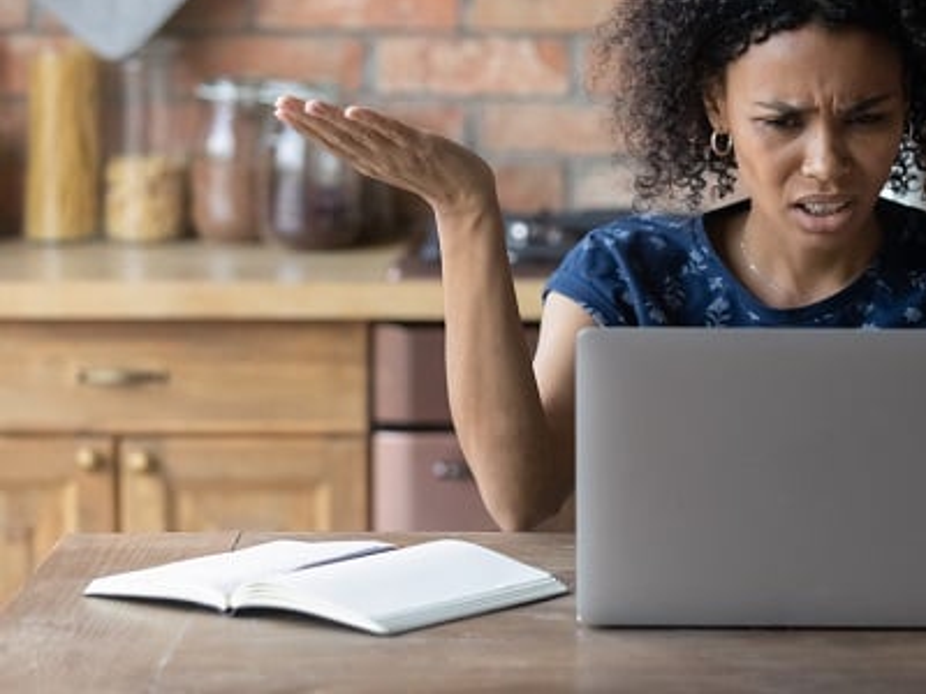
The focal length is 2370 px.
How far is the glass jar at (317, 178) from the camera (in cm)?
330.1
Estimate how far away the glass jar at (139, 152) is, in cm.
349.4
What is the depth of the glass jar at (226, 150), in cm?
338.1
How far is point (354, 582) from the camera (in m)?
1.727
